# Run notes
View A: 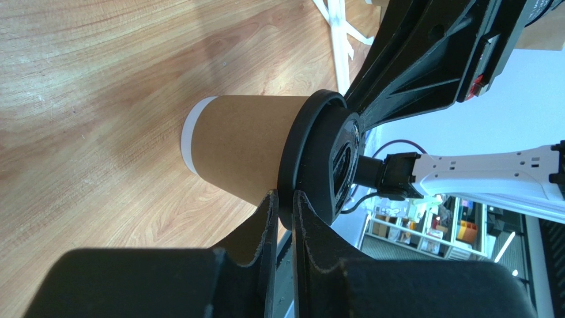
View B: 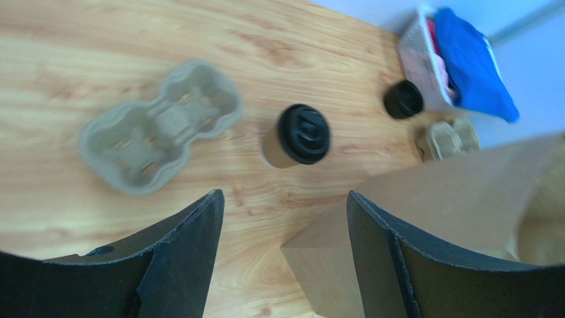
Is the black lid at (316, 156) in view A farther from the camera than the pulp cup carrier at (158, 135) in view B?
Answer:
no
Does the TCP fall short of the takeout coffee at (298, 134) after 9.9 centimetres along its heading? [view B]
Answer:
yes
